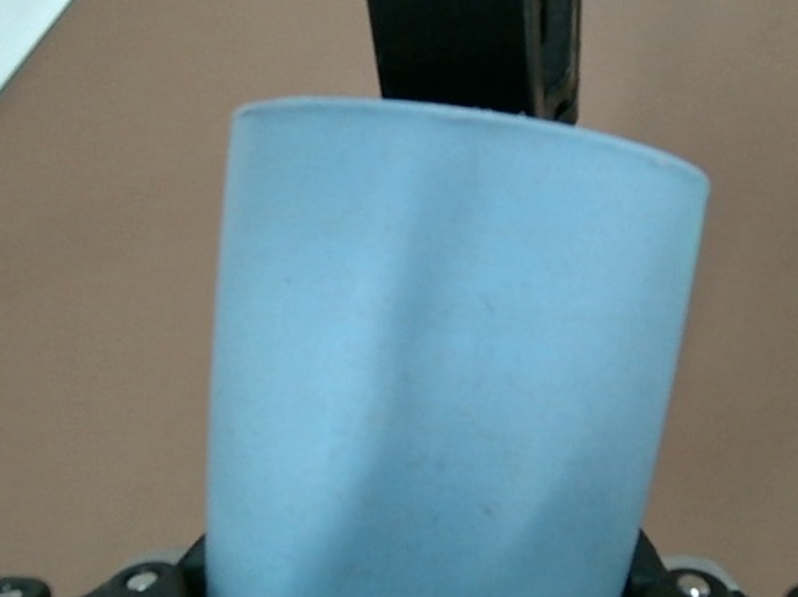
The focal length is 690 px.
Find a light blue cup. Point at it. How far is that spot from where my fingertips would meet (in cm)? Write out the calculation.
Where the fingertips would meet: at (431, 530), depth ≈ 16.4 cm
Light blue cup: at (455, 288), depth ≈ 8.2 cm
Forward = object depth - fingertip depth = 8.2 - 16.4 = -8.2 cm
Right of the fingertips ≈ 0.8 cm
Down from the fingertips ≈ -6.0 cm
Distance = sqrt(forward^2 + right^2 + down^2) = sqrt((-8.2)^2 + 0.8^2 + (-6.0)^2) = 10.2 cm
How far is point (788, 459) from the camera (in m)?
0.599
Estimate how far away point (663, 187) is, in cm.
9.0
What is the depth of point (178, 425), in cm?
56.5
